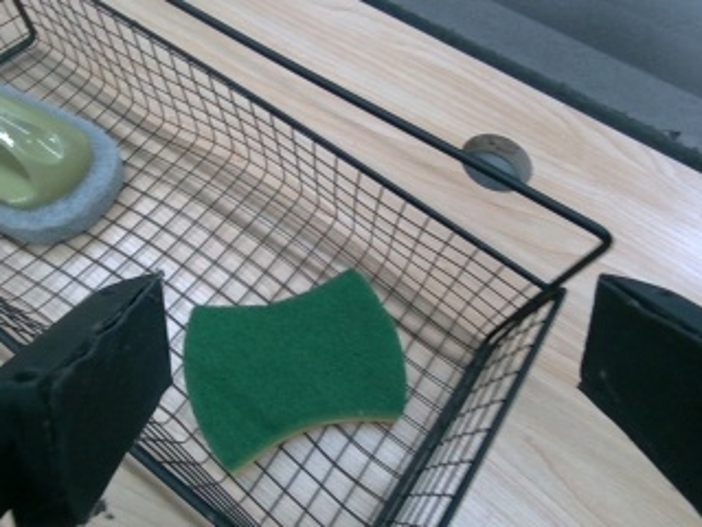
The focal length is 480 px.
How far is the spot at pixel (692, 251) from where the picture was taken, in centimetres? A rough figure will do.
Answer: About 31 centimetres from the camera.
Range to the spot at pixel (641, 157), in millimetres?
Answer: Roughly 341 millimetres from the viewpoint.
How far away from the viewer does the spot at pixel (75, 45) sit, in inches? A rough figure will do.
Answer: It's roughly 13 inches from the lens.
